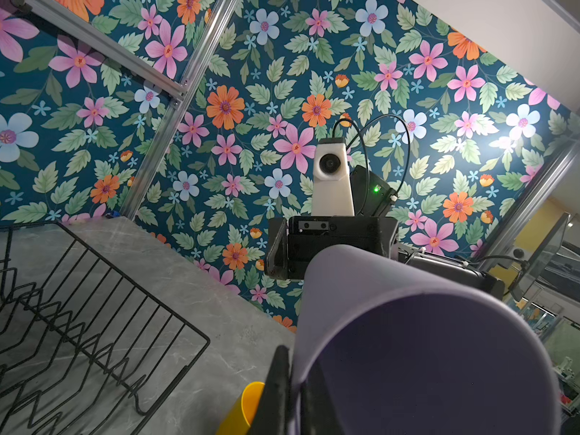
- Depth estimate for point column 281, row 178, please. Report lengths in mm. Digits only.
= 765
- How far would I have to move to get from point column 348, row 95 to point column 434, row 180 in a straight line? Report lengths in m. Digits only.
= 0.351
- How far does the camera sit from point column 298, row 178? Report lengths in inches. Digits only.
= 29.9
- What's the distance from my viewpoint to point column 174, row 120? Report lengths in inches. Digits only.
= 29.7
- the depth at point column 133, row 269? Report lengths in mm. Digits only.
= 604
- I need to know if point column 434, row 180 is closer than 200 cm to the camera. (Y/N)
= Y
